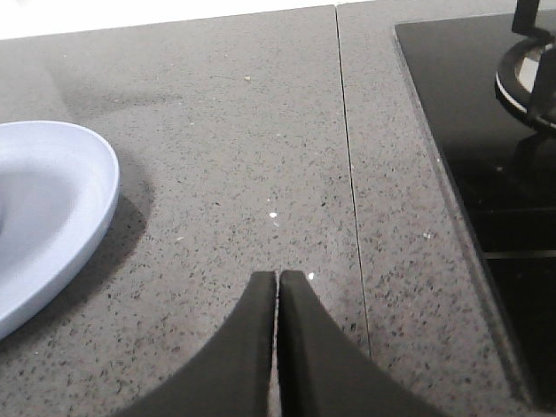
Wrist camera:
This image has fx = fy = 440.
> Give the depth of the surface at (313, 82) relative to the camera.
0.406 metres
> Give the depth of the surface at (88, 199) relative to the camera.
0.291 metres
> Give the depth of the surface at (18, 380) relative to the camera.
0.212 metres
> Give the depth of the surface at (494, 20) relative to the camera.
0.444 metres
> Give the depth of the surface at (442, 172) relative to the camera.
0.287 metres
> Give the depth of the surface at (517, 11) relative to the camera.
0.378 metres
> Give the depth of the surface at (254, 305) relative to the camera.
0.096 metres
